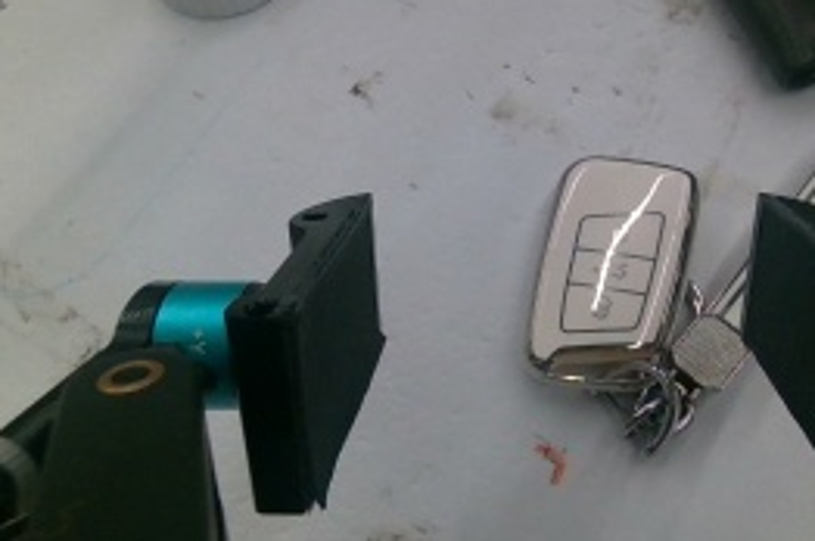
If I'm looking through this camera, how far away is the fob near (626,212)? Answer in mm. The depth is 184 mm.
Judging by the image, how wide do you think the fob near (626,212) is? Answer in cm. It measures about 3.6 cm.
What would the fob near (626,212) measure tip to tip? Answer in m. Approximately 0.063 m.
